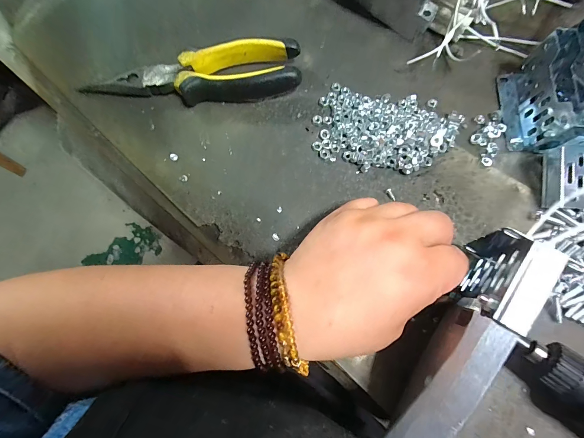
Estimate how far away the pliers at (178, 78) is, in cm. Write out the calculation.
Edges: (78, 90), (296, 68)
Actual size across the line of sight ≈ 18.8 cm
Size in pixels = √((296 - 78)² + (90 - 68)²) = 219 px
Focal length ≈ 280 px
Distance from the camera = focal length × actual size / size in pixels = 280 × 18.8 / 219 = 24.0 cm
